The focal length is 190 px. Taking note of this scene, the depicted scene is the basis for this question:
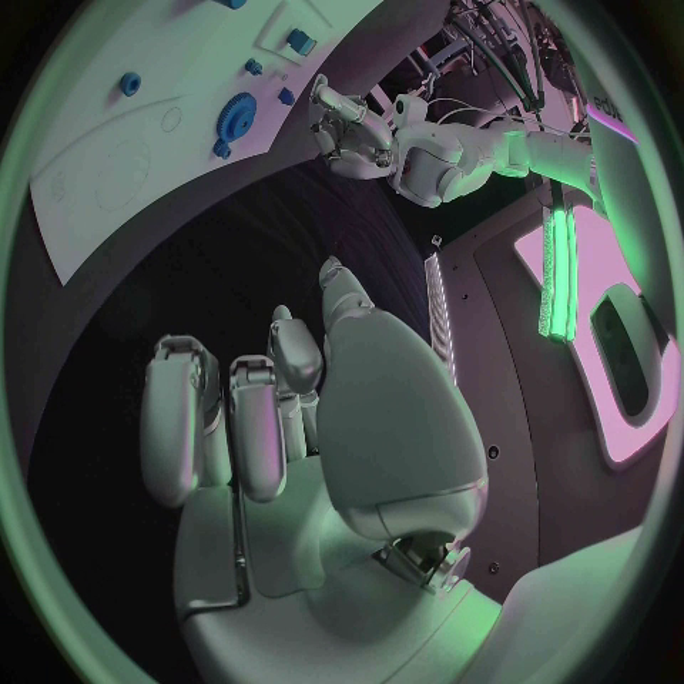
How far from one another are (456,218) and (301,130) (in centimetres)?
286.0

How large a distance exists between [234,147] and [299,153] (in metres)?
0.344

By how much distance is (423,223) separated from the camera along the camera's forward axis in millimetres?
2351

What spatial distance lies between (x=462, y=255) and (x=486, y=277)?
577 mm

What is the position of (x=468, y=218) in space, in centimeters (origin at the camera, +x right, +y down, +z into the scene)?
(197.2, -149.1, 227.0)

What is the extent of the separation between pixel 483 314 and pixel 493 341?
304 mm

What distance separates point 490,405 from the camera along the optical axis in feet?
3.614

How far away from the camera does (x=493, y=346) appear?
4.275ft

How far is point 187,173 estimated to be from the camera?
168 mm

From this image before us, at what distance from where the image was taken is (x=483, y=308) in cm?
156.1

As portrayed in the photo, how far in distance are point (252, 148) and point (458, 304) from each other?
2132mm

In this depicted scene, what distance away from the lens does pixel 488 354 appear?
4.311 ft

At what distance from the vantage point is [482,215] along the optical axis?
7.312ft

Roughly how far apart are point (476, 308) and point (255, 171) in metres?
2.035

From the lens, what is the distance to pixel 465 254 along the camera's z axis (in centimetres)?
215.1

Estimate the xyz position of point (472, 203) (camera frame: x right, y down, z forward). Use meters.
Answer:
(2.027, -1.672, 2.169)

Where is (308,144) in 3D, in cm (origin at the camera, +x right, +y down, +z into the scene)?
(-8.9, -49.0, 47.1)

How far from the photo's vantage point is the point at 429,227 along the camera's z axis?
2368 millimetres
